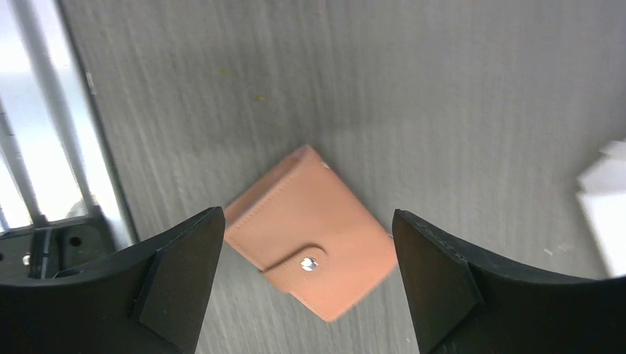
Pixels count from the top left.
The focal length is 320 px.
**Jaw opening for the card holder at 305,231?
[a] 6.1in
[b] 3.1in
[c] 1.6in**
b

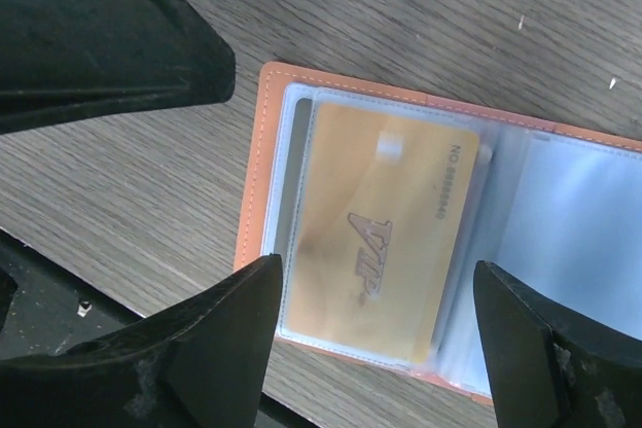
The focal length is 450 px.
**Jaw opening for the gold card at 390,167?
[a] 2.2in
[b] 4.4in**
a

